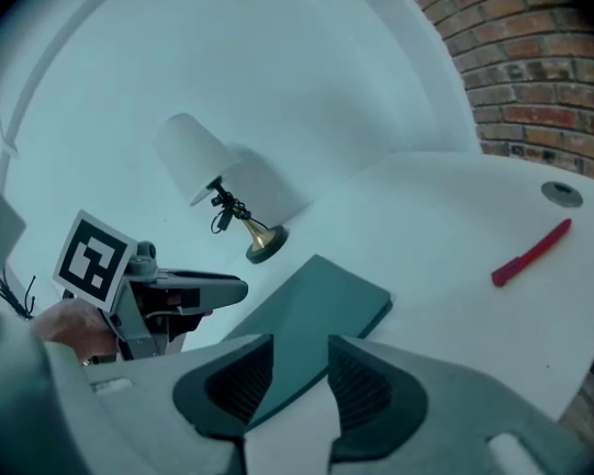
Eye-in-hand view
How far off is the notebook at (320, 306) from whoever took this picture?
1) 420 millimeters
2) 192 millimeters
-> 2)
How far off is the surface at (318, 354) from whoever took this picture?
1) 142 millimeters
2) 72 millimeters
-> 1)
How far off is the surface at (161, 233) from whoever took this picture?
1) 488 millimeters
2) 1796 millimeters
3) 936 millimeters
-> 1)
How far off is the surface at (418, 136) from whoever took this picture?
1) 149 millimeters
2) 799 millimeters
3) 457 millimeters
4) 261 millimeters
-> 3)
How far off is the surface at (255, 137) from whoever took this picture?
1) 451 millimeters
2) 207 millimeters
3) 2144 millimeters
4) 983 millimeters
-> 1)
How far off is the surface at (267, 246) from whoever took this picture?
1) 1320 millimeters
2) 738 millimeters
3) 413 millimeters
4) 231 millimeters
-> 3)
